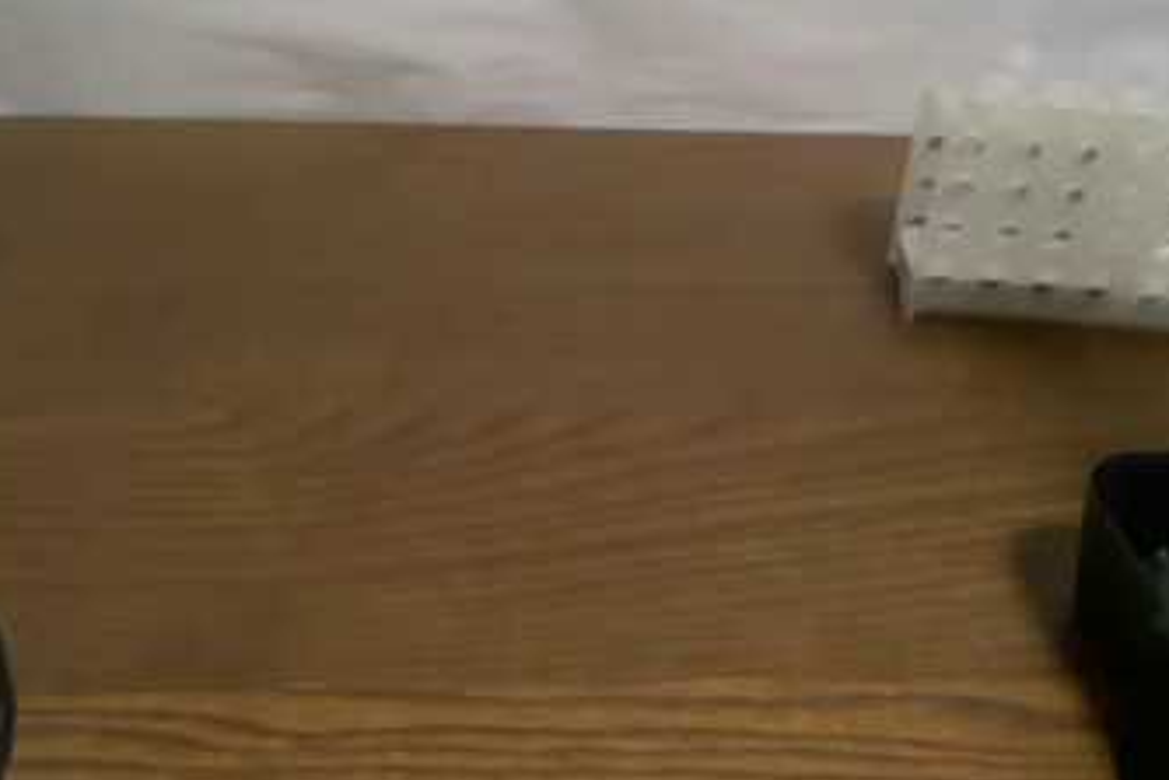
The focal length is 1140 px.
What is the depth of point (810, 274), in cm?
50.8
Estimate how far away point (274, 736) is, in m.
0.292
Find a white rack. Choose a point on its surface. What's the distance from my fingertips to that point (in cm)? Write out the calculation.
Where the fingertips would meet: pixel (555, 685), depth ≈ 9.6 cm
White rack: pixel (1104, 208), depth ≈ 46.1 cm
Ahead = object depth - fingertip depth = 46.1 - 9.6 = 36.5 cm
Right of the fingertips ≈ 22.5 cm
Down from the fingertips ≈ -5.9 cm
Distance = sqrt(ahead^2 + right^2 + down^2) = sqrt(36.5^2 + 22.5^2 + (-5.9)^2) = 43.3 cm
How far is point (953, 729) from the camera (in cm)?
29.9
